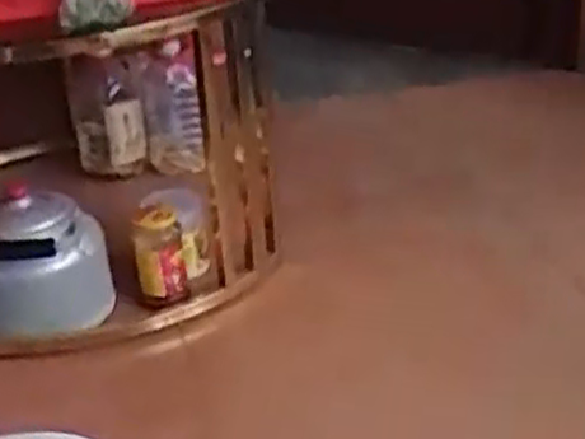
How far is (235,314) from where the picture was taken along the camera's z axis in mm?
1418

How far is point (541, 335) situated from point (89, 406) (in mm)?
608

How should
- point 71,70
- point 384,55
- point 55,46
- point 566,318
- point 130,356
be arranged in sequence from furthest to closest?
point 384,55 → point 71,70 → point 130,356 → point 566,318 → point 55,46

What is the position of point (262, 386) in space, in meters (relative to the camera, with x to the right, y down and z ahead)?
(-0.039, 0.220, 1.271)

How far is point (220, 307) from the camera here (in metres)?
1.43

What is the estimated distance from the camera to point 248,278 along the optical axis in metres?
1.43

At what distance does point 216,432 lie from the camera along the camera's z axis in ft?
4.04

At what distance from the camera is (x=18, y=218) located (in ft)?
4.35

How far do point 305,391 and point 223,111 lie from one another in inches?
18.19

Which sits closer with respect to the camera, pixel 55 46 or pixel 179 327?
pixel 55 46

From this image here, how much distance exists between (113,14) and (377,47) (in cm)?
116.9

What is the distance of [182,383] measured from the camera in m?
1.32

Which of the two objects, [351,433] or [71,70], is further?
[71,70]

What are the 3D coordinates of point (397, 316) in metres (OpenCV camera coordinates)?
(0.177, 0.163, 1.612)

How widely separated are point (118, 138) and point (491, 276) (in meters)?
0.70

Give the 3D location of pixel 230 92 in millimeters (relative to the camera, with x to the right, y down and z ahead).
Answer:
(-89, -184, 1402)

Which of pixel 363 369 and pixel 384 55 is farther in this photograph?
pixel 384 55

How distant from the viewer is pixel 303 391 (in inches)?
48.55

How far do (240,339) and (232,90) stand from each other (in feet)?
1.17

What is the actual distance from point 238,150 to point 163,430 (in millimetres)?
454

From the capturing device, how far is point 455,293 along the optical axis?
155.2 cm

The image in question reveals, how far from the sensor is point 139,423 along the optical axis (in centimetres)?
127.2

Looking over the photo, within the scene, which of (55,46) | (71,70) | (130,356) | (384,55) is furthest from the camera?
(384,55)
